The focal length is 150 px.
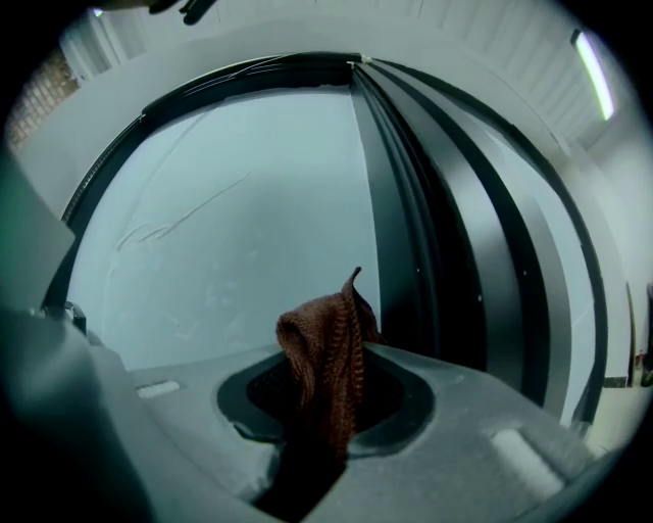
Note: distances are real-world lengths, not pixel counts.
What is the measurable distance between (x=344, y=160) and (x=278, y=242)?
0.144 metres

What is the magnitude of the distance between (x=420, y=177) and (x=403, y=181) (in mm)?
16

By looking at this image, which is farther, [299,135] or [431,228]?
[299,135]

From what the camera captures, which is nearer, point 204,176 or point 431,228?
point 431,228

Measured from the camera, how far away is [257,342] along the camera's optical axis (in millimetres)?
114

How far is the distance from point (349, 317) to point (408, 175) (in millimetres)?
103

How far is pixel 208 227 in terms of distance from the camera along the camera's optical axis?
0.147 m

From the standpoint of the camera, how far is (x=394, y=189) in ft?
0.367

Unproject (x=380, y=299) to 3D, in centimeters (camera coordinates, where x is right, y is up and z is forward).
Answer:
(4.6, -3.4, 12.9)

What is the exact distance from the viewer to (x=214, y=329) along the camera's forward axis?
114 mm

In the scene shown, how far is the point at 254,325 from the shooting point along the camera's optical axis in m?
0.118

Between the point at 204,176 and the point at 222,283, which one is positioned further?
the point at 204,176

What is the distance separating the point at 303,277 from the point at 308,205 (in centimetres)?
7.8

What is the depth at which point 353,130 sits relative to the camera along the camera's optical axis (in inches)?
8.71

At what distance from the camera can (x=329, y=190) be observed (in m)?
0.168

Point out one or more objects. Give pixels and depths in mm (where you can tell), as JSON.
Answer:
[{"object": "cloth", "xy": [324, 351], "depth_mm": 78}, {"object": "streaked glass", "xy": [224, 245]}]

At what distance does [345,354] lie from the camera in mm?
80

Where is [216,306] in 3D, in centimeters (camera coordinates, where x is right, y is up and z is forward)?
(-10.2, -4.3, 12.1)
